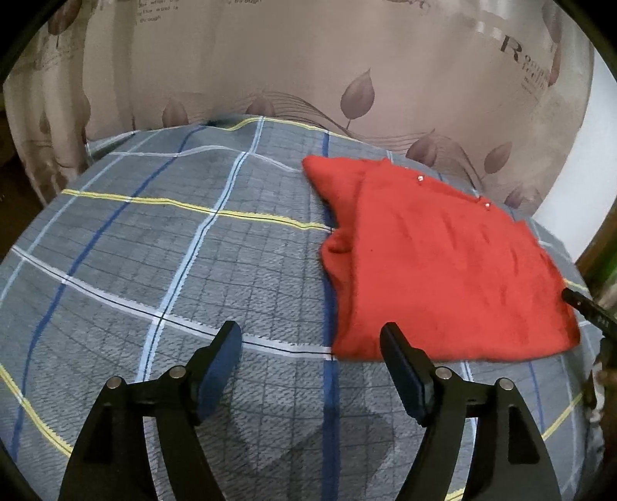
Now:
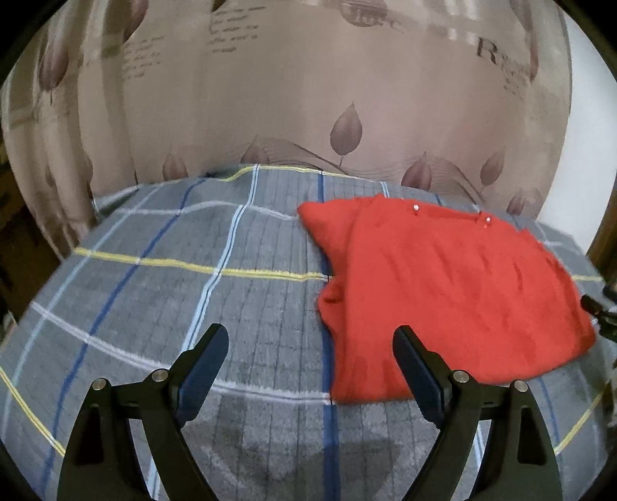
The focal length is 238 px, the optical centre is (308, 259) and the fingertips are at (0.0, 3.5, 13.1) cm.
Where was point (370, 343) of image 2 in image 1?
[377, 298]
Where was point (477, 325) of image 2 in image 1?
[478, 296]
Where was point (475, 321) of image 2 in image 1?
[476, 292]
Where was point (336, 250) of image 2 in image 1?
[342, 204]
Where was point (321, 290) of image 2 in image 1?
[324, 240]
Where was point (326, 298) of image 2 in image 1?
[331, 247]
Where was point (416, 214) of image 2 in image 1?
[420, 184]
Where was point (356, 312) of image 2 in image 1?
[365, 263]
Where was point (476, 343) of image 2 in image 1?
[476, 313]
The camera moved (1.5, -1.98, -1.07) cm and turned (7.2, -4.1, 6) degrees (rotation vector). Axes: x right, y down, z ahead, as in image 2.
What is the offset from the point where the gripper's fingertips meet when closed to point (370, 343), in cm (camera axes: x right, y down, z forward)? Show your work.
Match in image 1: (377, 298)
Lens distortion: small
Without the rotation = (377, 298) rotated by (-7.2, 4.1, -6) degrees = (404, 322)
Shift in x = 404 - 370 = 34 px
Pixels from centre = 404 - 308 = 96 px
Depth = (focal length × move right - pixels from centre × move ahead) / shift = (238 × 1.5 - 96 × (-1.07)) / 34 = (357 - (-102.72)) / 34 = 459.72 / 34 = 13.5 cm
Right of the camera ≈ 3.7 cm
Down from the camera ≈ 5.1 cm
Offset = (right, down, depth) - fingertips = (3.7, 5.1, 13.5) - (0.0, 3.5, 13.1) = (3.7, 1.6, 0.4) cm
Between the fingers? maybe
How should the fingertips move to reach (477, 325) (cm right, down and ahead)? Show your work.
Match in image 1: (478, 296)
Lens distortion: significant, but it mostly cancels in the depth
Without the rotation = (478, 296) rotated by (-7.2, 4.1, -6) degrees = (515, 310)
Shift in x = 515 - 477 = 38 px
Pixels from centre = 515 - 308 = 207 px
Depth = (focal length × move right - pixels from centre × move ahead) / shift = (238 × 1.5 - 207 × (-1.07)) / 38 = (357 - (-221.49)) / 38 = 578.49 / 38 = 15.2 cm
Right of the camera ≈ 13.8 cm
Down from the camera ≈ 5.3 cm
Offset = (right, down, depth) - fingertips = (13.8, 5.3, 15.2) - (0.0, 3.5, 13.1) = (13.8, 1.8, 2.1) cm
Between the fingers? no
